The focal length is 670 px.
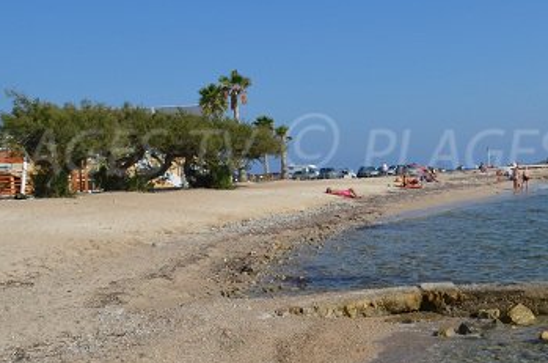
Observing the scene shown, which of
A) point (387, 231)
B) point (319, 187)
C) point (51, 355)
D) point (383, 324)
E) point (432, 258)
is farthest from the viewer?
point (319, 187)

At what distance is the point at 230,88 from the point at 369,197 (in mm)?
24459

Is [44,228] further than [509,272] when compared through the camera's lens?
Yes

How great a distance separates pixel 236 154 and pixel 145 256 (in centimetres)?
3080

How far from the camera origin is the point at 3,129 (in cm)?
3338

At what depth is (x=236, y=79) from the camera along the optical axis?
66986 millimetres

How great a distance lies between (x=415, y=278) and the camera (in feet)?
47.0

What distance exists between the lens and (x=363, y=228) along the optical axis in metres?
27.2

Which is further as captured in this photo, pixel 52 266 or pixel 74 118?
pixel 74 118

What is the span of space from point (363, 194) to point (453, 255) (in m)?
32.7

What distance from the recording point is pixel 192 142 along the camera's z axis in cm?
4250

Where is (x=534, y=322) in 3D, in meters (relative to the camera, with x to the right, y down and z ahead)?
(3.98, 2.17, 9.79)

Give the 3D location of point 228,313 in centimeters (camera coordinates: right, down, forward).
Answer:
(-72, 214, 1095)

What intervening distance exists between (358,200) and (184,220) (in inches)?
819

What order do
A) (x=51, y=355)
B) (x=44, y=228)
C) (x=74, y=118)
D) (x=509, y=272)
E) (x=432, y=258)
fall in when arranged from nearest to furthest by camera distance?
(x=51, y=355), (x=509, y=272), (x=432, y=258), (x=44, y=228), (x=74, y=118)

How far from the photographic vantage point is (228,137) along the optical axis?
4578 cm

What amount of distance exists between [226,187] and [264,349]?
126 ft

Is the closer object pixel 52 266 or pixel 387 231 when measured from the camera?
pixel 52 266

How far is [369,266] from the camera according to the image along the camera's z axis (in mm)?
16766

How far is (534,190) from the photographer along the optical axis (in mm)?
54778

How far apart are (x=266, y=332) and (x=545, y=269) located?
7929 millimetres

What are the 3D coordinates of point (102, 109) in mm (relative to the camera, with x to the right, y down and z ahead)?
(-9337, -3988, 38266)

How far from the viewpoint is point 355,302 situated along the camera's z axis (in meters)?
11.1
